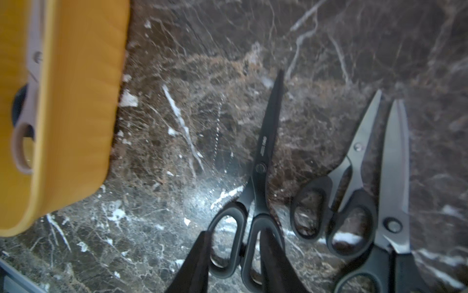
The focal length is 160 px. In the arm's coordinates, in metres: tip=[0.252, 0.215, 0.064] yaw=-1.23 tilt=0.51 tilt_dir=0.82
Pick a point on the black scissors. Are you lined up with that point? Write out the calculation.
Black scissors: at (236, 209)
Where the gripper would land: (247, 207)
Offset right in the picture ≈ -0.010 m
Offset up in the picture ≈ -0.002 m
Picture right, in the arm's axes = (cos(yaw), sin(yaw)) = (cos(-1.23), sin(-1.23)) = (0.334, -0.942)
Picture up, in the arm's axes = (-sin(yaw), cos(yaw)) = (0.942, 0.334)
Move = offset right · picture right + offset up · picture up = -0.010 · (0.334, -0.942) + (-0.002) · (0.942, 0.334) = (-0.005, 0.009) m
New position = tip + move = (0.252, 0.215) + (-0.005, 0.009) = (0.247, 0.224) m
Length of the move = √((-0.005)² + 0.009²) = 0.010 m
Lined up (within 0.02 m)? 0.010 < 0.02, so yes
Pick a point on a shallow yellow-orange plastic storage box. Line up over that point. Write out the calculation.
Shallow yellow-orange plastic storage box: at (85, 31)
Where the gripper would land: (247, 207)
Offset right in the picture ≈ -0.113 m
Offset up in the picture ≈ 0.129 m
Picture right, in the arm's axes = (cos(yaw), sin(yaw)) = (cos(-1.23), sin(-1.23)) = (0.334, -0.942)
Picture up, in the arm's axes = (-sin(yaw), cos(yaw)) = (0.942, 0.334)
Move = offset right · picture right + offset up · picture up = -0.113 · (0.334, -0.942) + 0.129 · (0.942, 0.334) = (0.084, 0.150) m
New position = tip + move = (0.252, 0.215) + (0.084, 0.150) = (0.336, 0.365) m
Length of the move = √(0.084² + 0.150²) = 0.172 m
Already lined up (within 0.02 m)? 0.172 ≥ 0.02, so no
